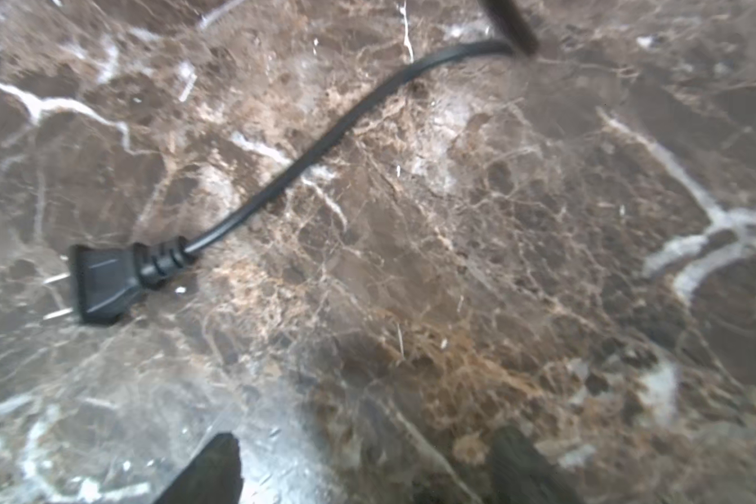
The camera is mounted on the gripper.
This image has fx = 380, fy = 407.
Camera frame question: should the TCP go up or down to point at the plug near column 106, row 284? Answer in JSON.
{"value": "up"}
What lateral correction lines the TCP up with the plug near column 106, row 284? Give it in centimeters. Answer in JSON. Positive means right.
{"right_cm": -9.6}
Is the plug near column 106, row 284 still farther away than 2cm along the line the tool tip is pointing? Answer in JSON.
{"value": true}
